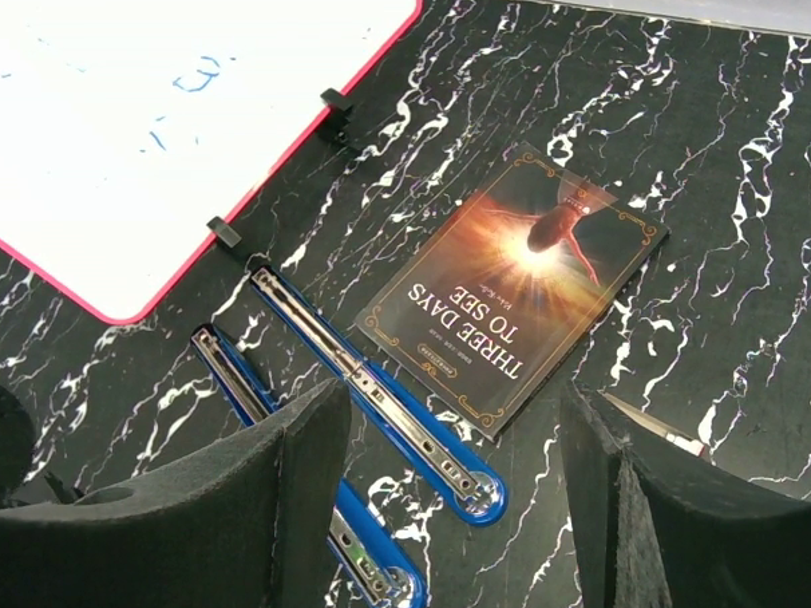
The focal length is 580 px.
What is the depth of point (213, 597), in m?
0.07
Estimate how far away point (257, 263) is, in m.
0.53
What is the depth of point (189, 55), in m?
0.50
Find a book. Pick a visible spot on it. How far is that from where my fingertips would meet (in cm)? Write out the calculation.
Where the fingertips would meet: at (450, 392), depth ≈ 14.9 cm
Book: at (482, 314), depth ≈ 44.2 cm
Forward = object depth − fingertip depth = 44.2 − 14.9 = 29.3 cm
Right of the fingertips ≈ 0.8 cm
Down from the fingertips ≈ -2.5 cm
Total distance = √(forward² + right² + down²) = √(29.3² + 0.8² + (-2.5)²) = 29.4 cm
